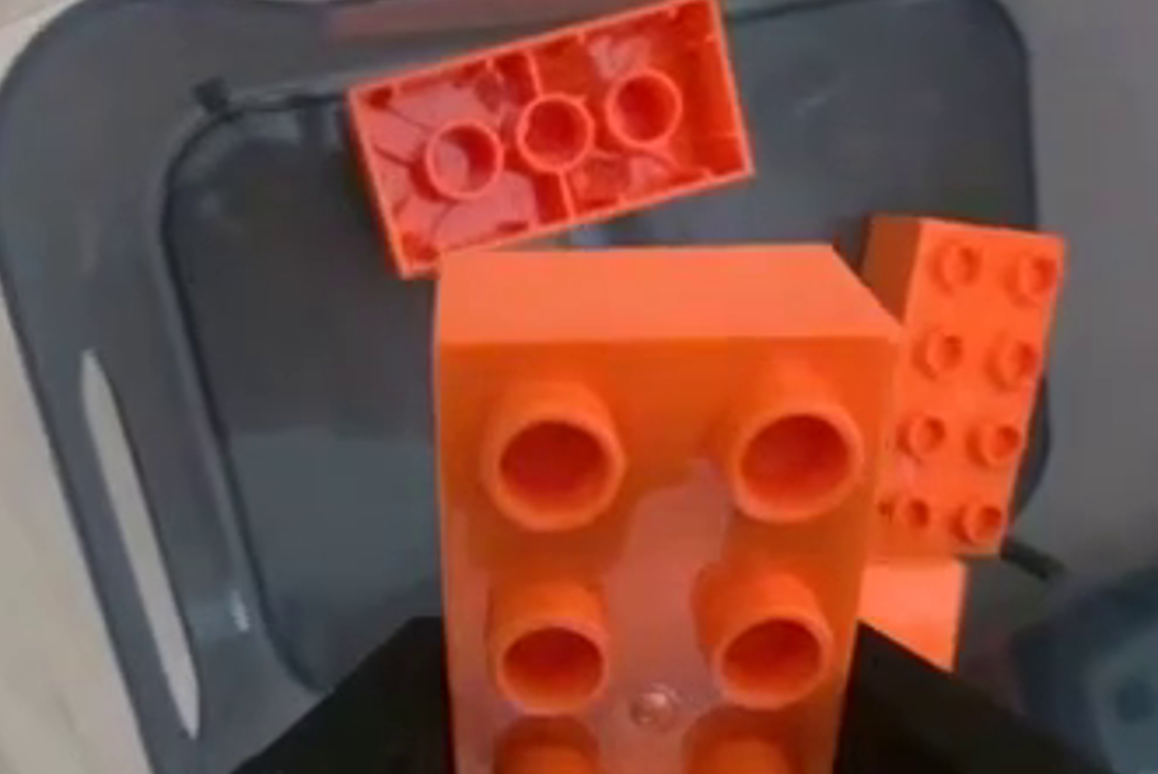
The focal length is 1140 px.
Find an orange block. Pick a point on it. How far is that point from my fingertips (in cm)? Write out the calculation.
Where the fingertips would meet: pixel (611, 663), depth ≈ 10.9 cm
Orange block: pixel (662, 376), depth ≈ 7.5 cm
Forward = object depth − fingertip depth = 7.5 − 10.9 = -3.4 cm
Right of the fingertips ≈ 0.0 cm
Down from the fingertips ≈ -2.5 cm
Distance = √(forward² + right² + down²) = √((-3.4)² + 0.0² + (-2.5)²) = 4.2 cm
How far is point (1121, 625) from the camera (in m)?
0.249
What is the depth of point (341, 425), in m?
0.217
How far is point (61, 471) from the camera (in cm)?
21.1
